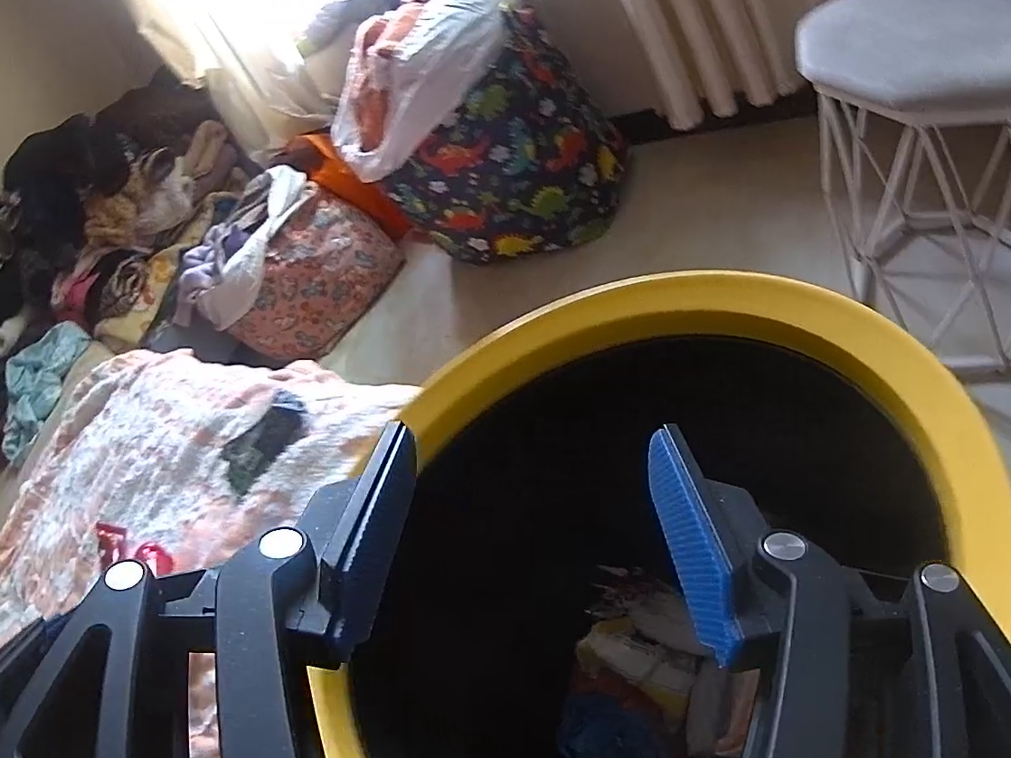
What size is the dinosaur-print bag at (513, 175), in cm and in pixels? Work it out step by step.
True size ≈ 49.2 cm
Opposite edges: (456, 257), (579, 83)
Size in the image = √((579 - 456)² + (257 - 83)²) = 213 px
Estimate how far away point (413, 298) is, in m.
1.427
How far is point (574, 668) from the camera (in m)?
0.289
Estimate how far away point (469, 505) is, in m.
0.263
